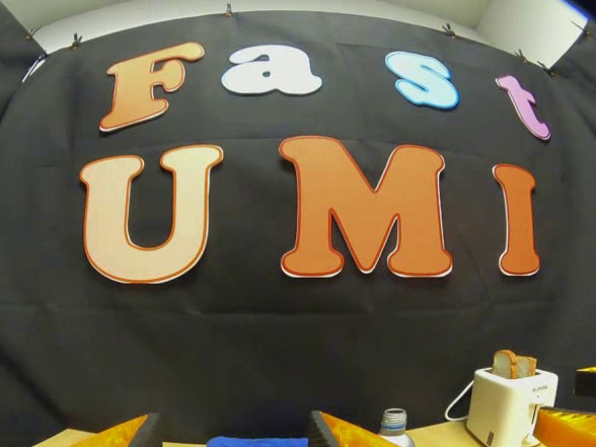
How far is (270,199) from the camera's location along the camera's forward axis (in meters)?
0.640

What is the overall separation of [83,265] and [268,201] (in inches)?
16.27

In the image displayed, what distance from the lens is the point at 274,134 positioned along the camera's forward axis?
0.687 metres

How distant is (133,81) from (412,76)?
726mm

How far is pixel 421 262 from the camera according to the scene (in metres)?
0.615

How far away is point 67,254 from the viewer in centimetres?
56.0

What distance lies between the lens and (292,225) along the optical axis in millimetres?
629

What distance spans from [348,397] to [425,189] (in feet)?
1.666

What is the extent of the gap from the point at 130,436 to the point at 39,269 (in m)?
0.658

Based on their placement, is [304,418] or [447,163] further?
[447,163]

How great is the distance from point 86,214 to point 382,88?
77.5cm

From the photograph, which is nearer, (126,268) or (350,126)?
(126,268)

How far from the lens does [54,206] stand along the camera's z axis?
23.12 inches

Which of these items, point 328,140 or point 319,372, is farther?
point 328,140

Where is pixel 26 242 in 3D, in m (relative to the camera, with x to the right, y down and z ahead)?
(-0.597, 0.018, 0.540)

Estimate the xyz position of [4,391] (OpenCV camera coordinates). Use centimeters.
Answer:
(-64.9, 40.3, 40.3)

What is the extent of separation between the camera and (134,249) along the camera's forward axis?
1.921 ft

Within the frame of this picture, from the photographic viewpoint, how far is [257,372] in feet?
1.828

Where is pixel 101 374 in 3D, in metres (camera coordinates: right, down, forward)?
(-0.398, 0.345, 0.507)

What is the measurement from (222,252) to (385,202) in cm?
34.4

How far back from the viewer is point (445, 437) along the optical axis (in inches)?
20.00
